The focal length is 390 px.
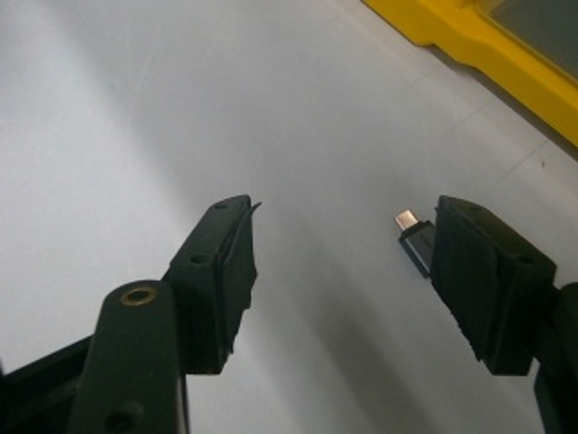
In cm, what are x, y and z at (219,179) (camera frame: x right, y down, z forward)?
(-3.0, -1.6, 17.2)

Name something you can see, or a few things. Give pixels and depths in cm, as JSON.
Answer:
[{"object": "silver plug", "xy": [414, 241], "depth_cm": 14.8}]

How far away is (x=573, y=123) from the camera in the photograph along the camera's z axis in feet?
0.492

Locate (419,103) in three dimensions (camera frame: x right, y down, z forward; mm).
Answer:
(62, -53, 181)

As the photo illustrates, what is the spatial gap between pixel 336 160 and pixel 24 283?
0.135m

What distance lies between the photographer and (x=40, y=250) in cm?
16.4

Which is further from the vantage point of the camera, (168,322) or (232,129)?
(232,129)

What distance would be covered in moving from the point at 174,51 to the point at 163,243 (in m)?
0.105

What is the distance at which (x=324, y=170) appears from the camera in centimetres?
17.0

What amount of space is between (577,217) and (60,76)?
0.812 ft

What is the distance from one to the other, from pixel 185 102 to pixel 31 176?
75mm

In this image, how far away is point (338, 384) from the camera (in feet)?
0.444

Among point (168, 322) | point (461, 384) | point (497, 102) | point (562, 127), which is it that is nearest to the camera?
point (168, 322)

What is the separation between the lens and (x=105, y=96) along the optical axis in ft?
0.641

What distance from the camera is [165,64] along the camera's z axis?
202 mm

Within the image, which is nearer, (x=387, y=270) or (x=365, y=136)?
(x=387, y=270)

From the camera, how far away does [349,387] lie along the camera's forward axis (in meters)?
0.135

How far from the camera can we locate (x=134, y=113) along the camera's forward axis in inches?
7.48
